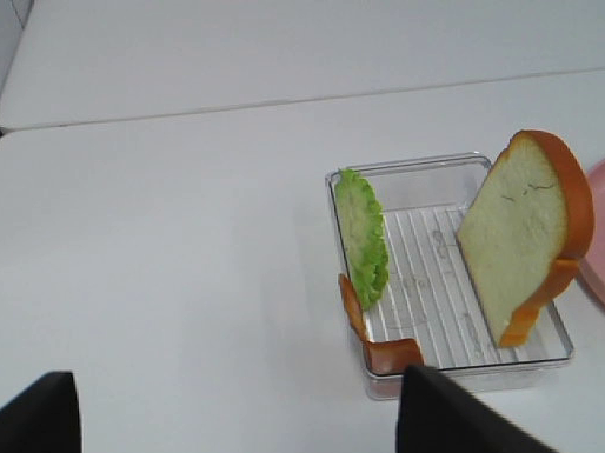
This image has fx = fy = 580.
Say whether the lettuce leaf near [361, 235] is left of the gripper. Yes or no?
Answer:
No
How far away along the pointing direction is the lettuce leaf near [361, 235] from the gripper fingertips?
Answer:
0.300 meters or so.
